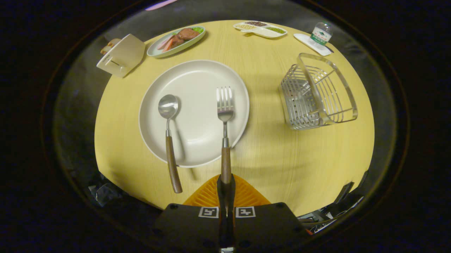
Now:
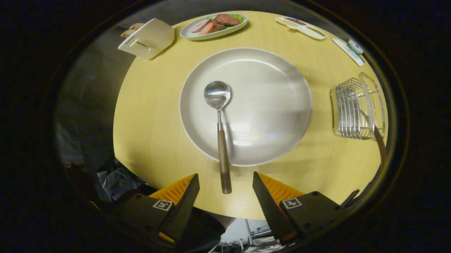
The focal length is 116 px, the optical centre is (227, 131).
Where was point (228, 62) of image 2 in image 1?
[179, 76]
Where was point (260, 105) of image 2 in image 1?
[204, 111]
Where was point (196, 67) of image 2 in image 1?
[152, 84]
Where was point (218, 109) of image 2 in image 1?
[168, 119]
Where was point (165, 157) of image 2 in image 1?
[135, 166]
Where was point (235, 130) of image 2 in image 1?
[184, 136]
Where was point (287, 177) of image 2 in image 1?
[243, 177]
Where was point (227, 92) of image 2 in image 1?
[175, 104]
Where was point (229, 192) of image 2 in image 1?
[180, 190]
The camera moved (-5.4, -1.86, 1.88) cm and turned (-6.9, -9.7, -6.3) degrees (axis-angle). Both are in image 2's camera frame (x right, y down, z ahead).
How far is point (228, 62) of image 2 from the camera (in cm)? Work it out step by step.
Match in image 1: (179, 76)
Lens distortion: too large to triangulate
Depth ~ 18.3 cm
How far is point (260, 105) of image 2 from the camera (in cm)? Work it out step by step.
Match in image 1: (204, 111)
Lens distortion: too large to triangulate
Depth ~ 17.6 cm
